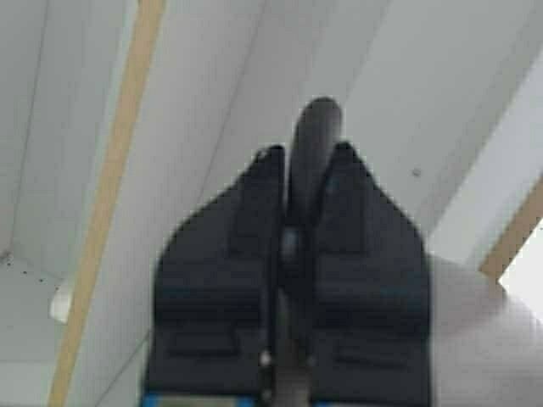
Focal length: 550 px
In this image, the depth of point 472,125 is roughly 60 centimetres.
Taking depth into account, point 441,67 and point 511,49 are 7 centimetres apart.
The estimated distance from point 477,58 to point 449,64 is 3 centimetres.
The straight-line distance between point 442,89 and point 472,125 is 5 centimetres.
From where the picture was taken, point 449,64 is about 57 centimetres away.
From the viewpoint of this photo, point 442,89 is 59 centimetres away.
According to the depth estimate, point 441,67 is 58 centimetres from the camera.
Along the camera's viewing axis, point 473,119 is 59 centimetres out.
